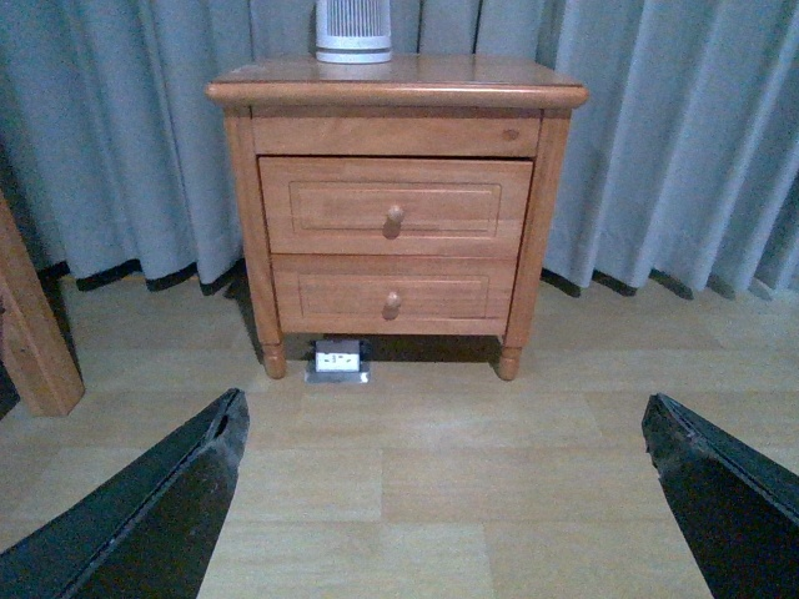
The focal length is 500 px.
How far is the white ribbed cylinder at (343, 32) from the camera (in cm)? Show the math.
Actual size ≈ 11.1 cm
Edge pixels: (316, 32), (391, 32)
Size in the image = 391 - 316 = 75 px
Distance = focal length * actual size / size in the image = 500 * 11.1 / 75 = 74.0 cm
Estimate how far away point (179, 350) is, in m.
0.952
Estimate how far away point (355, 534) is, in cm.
64.0
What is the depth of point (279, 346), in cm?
82.7
